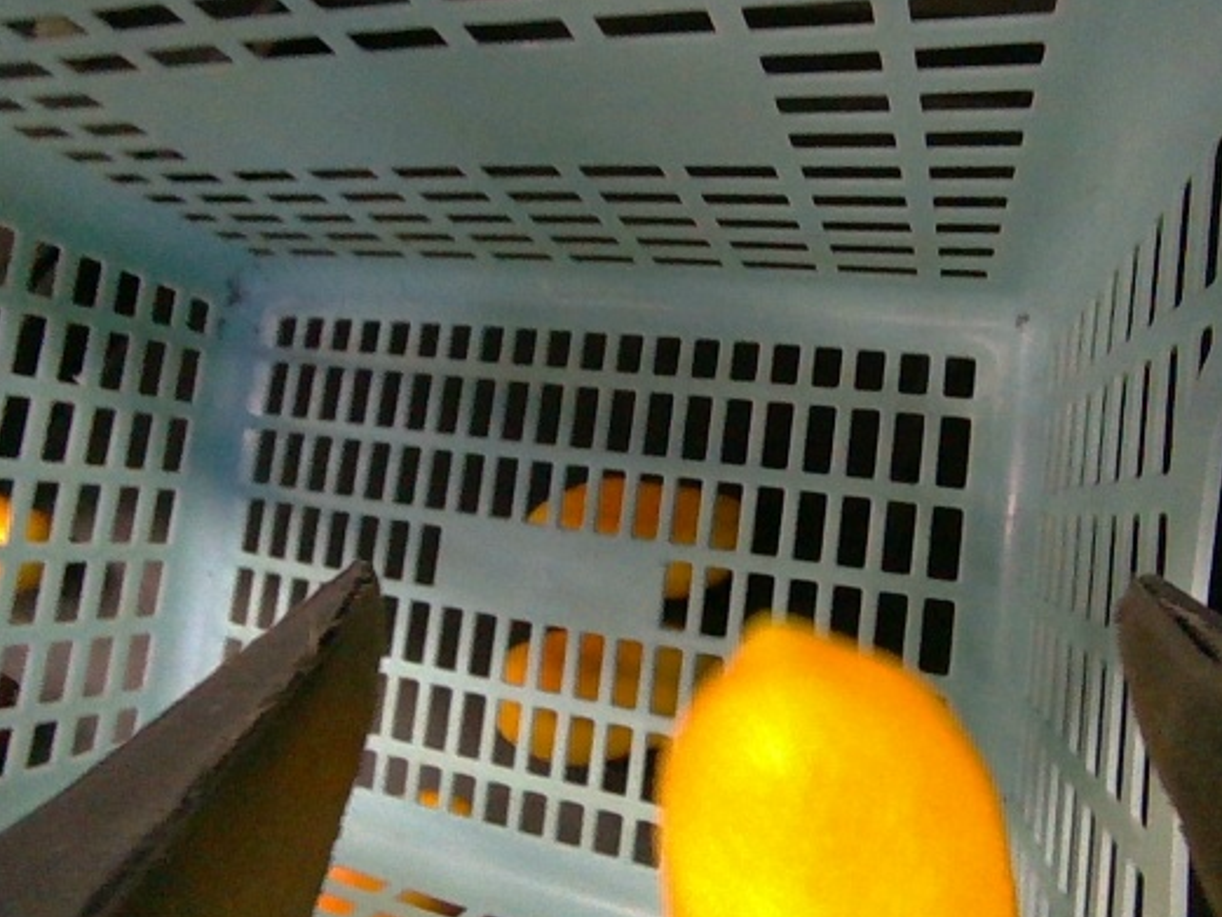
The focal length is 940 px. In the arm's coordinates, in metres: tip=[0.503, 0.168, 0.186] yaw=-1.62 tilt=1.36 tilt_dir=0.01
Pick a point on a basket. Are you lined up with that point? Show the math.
Basket: pixel (915, 195)
Going straight down, the gripper lands at: (851, 910)
Offset right in the picture ~ 0.040 m
Offset up in the picture ~ 0.139 m
Picture right, in the arm's axes = (cos(yaw), sin(yaw)) = (cos(-1.62), sin(-1.62)) = (-0.049, -0.999)
Picture up, in the arm's axes = (-sin(yaw), cos(yaw)) = (0.999, -0.049)
Move = offset right * picture right + offset up * picture up = 0.040 * (-0.049, -0.999) + 0.139 * (0.999, -0.049) = (0.137, -0.047) m
Goal = tip + move = (0.503, 0.168) + (0.137, -0.047) = (0.640, 0.121) m
Length of the move = sqrt(0.137**2 + (-0.047)**2) = 0.145 m
Lined up (within 0.02 m)? 0.145 >= 0.02, so no
